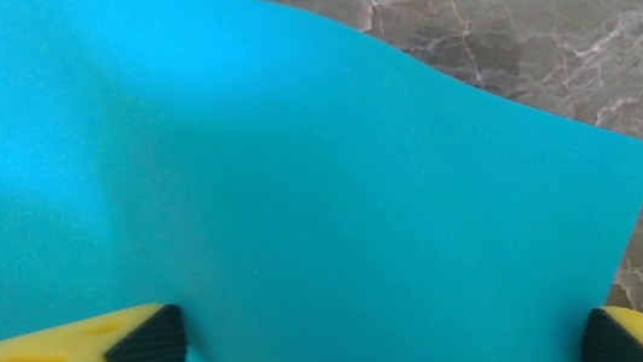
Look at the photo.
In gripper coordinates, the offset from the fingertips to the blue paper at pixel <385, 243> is 0.0 centimetres to the right, 1.6 centimetres up and 0.6 centimetres forward.
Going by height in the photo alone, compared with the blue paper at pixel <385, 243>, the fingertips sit lower.
